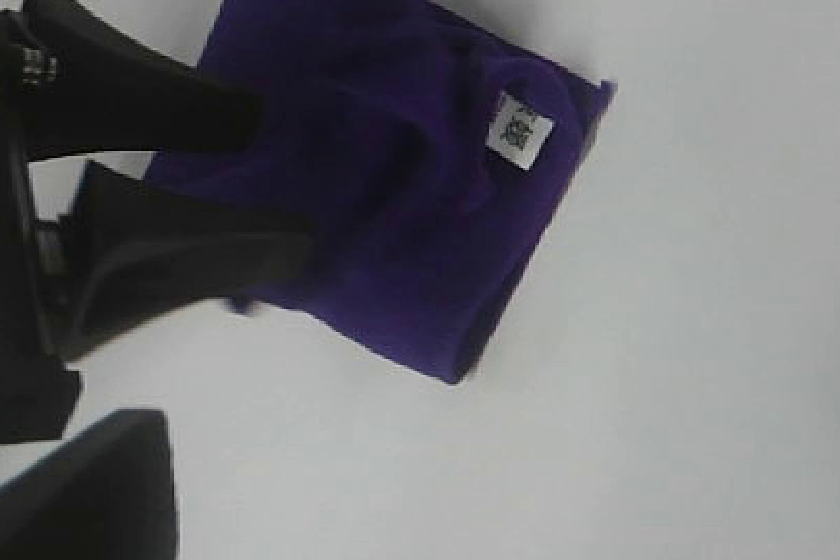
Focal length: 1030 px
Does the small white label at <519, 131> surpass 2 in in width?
Nope.
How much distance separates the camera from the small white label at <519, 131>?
Around 379 mm.
